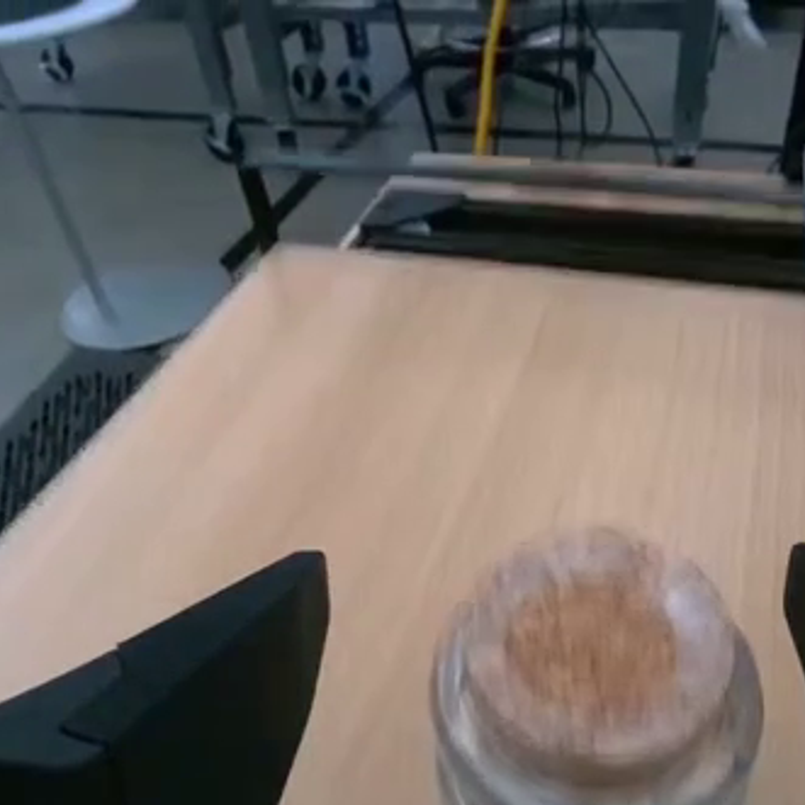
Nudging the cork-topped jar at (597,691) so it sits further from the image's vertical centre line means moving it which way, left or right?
right
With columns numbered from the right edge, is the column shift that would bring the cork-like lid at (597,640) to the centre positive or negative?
positive
